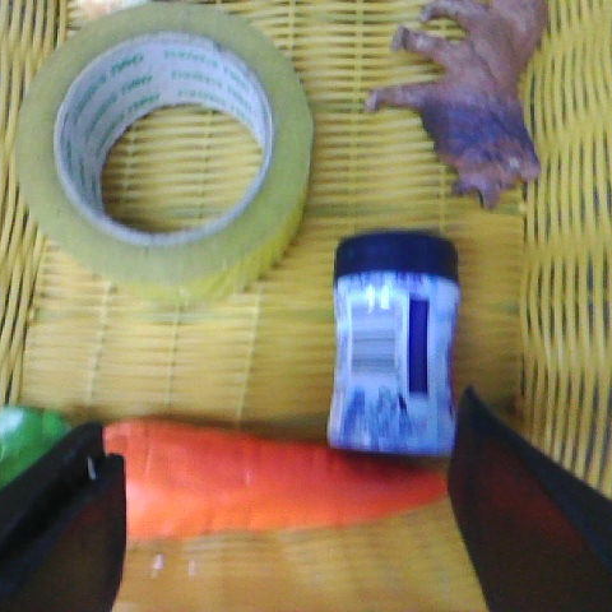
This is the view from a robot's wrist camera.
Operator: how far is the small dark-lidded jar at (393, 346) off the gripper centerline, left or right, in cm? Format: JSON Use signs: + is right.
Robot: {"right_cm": 4.0}
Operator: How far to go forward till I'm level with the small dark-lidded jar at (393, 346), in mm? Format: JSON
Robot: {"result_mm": 106}
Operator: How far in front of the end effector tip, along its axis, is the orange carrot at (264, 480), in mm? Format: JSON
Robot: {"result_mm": 91}
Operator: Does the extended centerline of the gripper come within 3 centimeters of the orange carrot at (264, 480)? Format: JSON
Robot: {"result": false}
